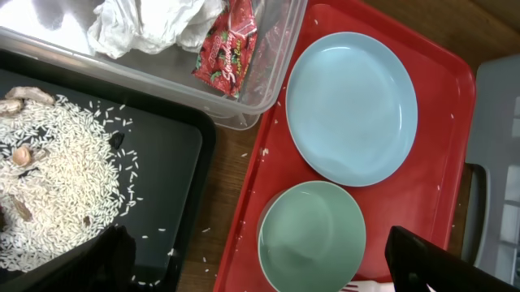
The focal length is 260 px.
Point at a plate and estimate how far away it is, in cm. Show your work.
Position in the image: (351, 109)
Opposite edges: (351, 32), (351, 185)
Size in pixels = 185 - 32 = 153 px
Real size ~ 18.6 cm
Depth = focal length * real size / size in pixels = 260 * 18.6 / 153 = 31.6 cm
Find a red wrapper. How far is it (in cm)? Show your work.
Position in the image: (230, 41)
Opposite edges: (206, 36), (252, 52)
Size in pixels = sqrt((252 - 206)**2 + (52 - 36)**2) = 49 px
Real size ~ 5.0 cm
Depth = focal length * real size / size in pixels = 260 * 5.0 / 49 = 26.5 cm
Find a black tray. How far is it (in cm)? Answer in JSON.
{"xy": [172, 137], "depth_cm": 26.8}
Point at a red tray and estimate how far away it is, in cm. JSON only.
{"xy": [410, 201], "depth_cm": 35.6}
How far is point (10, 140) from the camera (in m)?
0.23
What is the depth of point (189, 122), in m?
0.27
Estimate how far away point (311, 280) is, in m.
0.29
